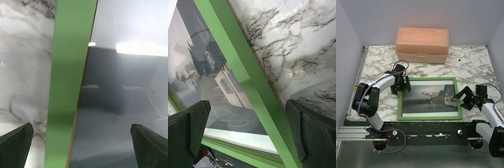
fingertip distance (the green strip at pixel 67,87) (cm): 4.2
